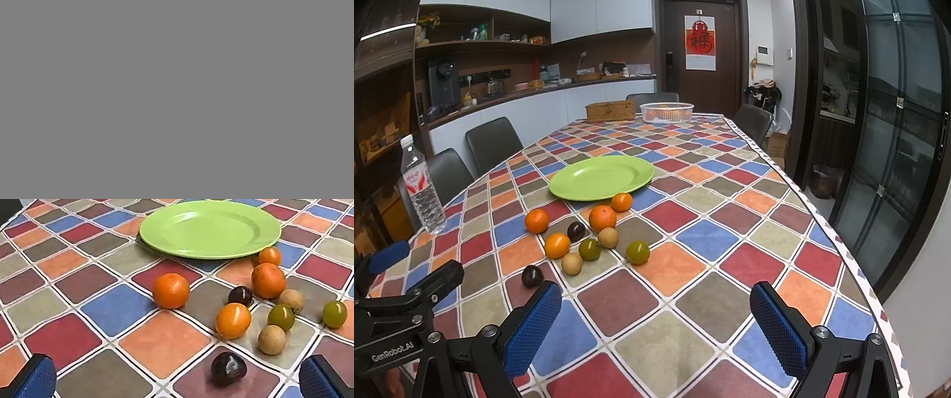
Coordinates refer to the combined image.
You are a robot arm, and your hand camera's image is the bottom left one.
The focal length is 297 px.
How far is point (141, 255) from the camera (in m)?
0.423
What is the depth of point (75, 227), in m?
0.537
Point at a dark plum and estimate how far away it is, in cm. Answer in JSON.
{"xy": [239, 295], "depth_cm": 30.1}
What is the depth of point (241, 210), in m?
0.512
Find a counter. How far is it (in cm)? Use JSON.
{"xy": [104, 381], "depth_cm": 23.9}
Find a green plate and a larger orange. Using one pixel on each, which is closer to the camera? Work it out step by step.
Green plate: at (209, 228), depth ≈ 47.6 cm
Larger orange: at (268, 280), depth ≈ 30.7 cm
Compare the depths: 30.7 < 47.6
Closer to the camera: larger orange
